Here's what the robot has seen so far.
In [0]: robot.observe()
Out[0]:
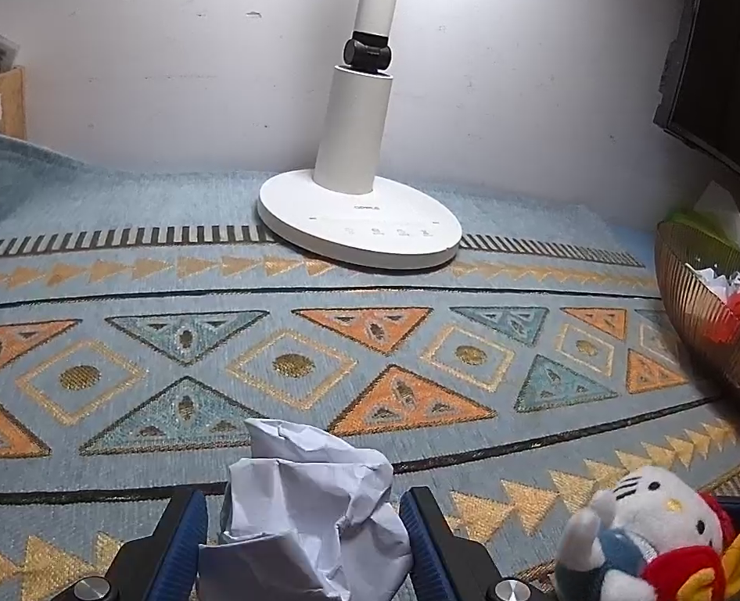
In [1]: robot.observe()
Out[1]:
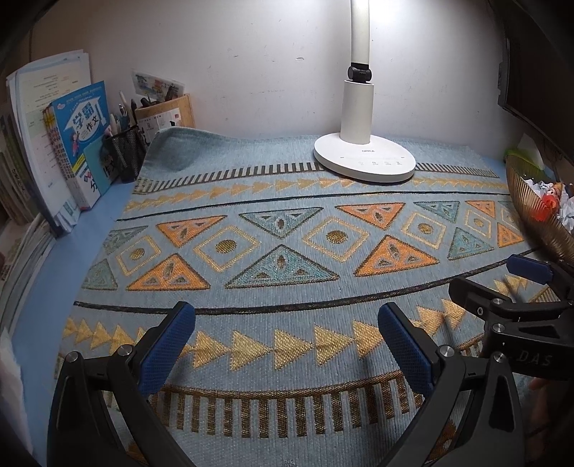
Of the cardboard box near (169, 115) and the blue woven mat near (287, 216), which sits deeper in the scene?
The cardboard box

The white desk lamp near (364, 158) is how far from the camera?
26.9 centimeters

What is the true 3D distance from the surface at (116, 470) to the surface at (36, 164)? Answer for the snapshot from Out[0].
27.0 centimeters

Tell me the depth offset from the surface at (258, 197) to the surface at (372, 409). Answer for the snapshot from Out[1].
-14.9 centimeters

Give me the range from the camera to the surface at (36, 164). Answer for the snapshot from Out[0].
28.8 centimeters

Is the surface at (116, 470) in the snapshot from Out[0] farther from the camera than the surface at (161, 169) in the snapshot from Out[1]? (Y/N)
N

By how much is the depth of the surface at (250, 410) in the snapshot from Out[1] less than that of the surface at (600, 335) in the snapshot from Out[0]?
22.0 centimeters

